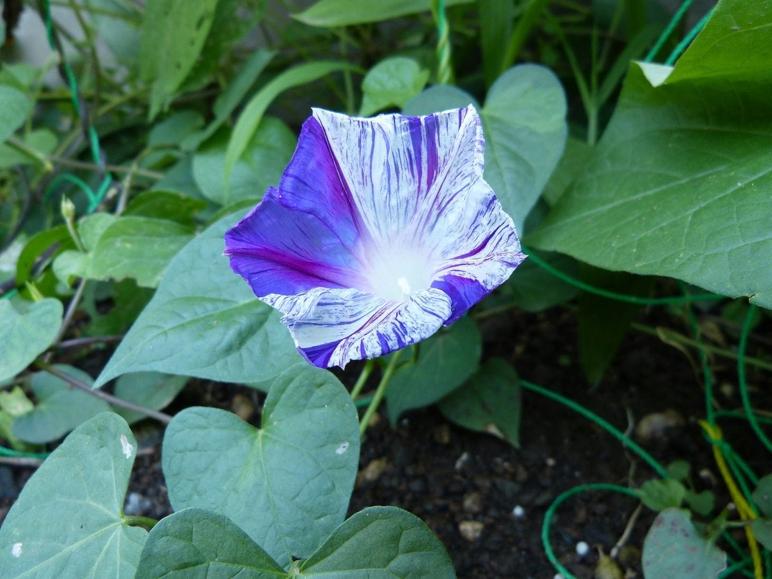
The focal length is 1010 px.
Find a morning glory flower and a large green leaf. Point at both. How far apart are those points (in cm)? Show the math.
Morning glory flower: pixel (376, 233), depth ≈ 25.6 cm
Large green leaf: pixel (204, 323), depth ≈ 26.8 cm
Difference across the image ≈ 5.1 cm
Depth difference = 26.8 - 25.6 = 1.2 cm
Total distance = sqrt(difference across the image^2 + depth difference^2) = sqrt(5.1^2 + 1.2^2) = 5.2 cm
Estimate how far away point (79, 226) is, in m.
0.335
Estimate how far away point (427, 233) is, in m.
0.251
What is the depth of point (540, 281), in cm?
34.7
